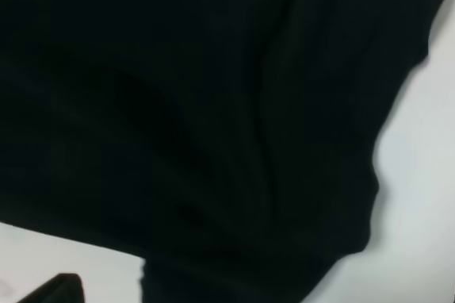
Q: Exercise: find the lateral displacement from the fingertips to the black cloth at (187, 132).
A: 38 millimetres left
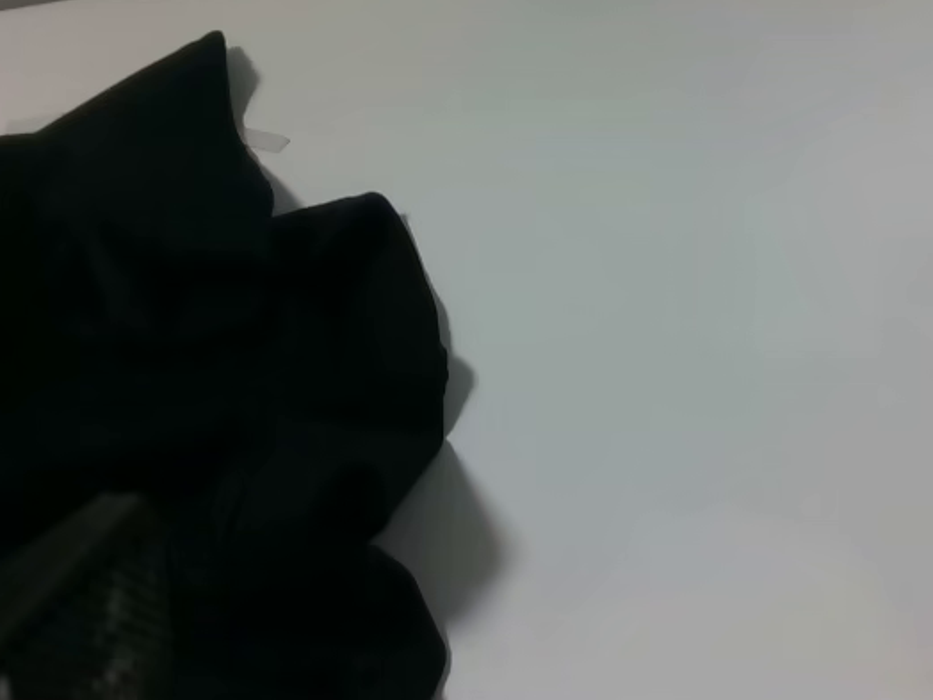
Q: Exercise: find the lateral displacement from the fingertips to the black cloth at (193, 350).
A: 139 millimetres left
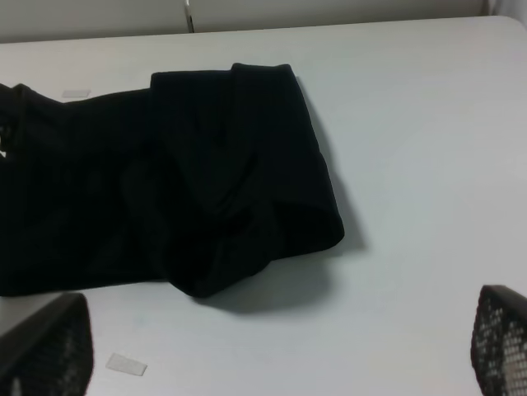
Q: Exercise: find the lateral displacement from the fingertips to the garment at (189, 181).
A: 61 millimetres left
